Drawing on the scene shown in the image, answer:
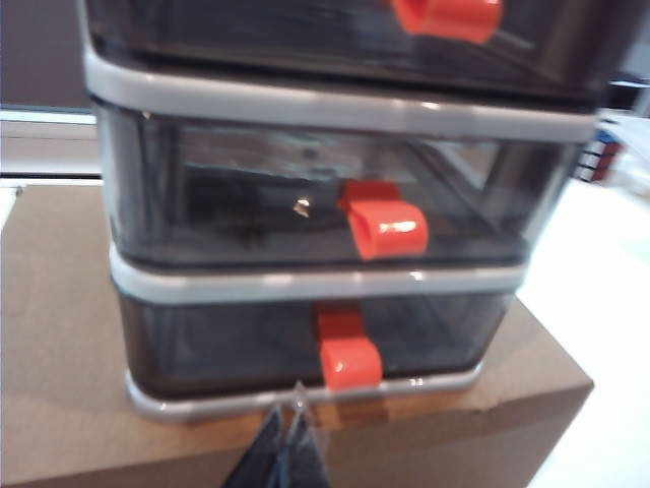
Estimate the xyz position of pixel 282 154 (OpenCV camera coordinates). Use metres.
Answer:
(-0.013, -0.024, 0.119)

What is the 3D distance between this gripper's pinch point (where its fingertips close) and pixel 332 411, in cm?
7.6

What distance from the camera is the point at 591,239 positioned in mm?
531

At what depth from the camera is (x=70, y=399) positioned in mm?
153

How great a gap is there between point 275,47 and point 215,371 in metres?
0.101

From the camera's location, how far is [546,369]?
20.2 centimetres

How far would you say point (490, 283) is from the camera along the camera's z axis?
0.158m

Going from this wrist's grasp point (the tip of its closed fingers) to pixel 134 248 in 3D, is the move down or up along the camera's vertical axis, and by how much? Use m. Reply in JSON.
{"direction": "up", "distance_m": 0.037}

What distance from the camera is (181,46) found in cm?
10.1

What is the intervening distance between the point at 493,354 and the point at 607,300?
28.6 centimetres

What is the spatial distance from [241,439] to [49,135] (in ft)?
1.628

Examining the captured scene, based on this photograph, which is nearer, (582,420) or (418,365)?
(418,365)

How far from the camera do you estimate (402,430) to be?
173 millimetres

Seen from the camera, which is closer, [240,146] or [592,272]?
[240,146]

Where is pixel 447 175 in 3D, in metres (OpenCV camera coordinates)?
(0.034, -0.021, 0.136)

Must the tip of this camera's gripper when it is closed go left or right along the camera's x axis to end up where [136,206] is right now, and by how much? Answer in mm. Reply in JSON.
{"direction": "left", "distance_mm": 40}

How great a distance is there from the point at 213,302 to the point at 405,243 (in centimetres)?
5.8

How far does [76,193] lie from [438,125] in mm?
216

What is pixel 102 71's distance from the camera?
101 mm

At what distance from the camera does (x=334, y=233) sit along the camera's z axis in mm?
137

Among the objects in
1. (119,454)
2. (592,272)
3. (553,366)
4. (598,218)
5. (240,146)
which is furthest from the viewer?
(598,218)

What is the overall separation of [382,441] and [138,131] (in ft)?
0.445

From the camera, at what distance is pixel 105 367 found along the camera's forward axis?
165 mm

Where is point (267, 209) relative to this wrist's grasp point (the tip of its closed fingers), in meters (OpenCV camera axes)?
(-0.009, -0.048, 0.032)

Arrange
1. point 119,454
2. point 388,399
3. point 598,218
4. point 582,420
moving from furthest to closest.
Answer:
1. point 598,218
2. point 582,420
3. point 388,399
4. point 119,454

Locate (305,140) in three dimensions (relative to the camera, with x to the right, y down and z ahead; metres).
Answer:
(-0.007, -0.027, 0.118)

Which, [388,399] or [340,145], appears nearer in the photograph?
[340,145]
